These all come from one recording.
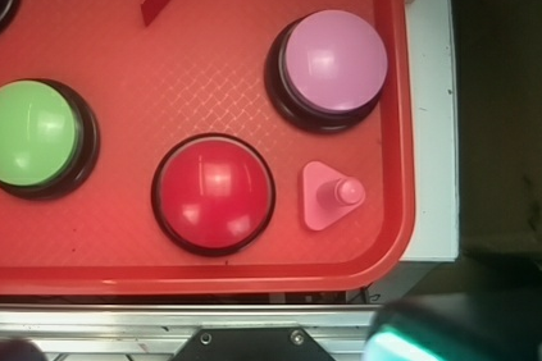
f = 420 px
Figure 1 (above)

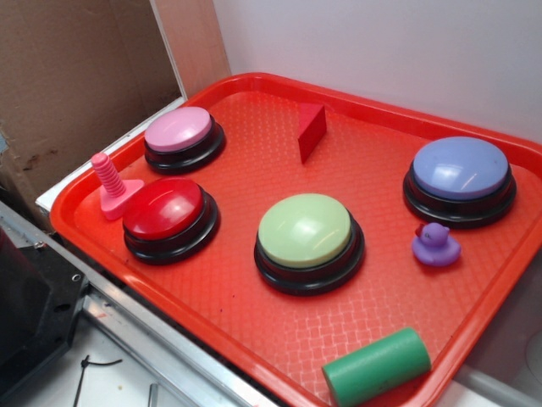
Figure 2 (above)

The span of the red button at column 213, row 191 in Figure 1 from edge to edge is 8.0 cm.
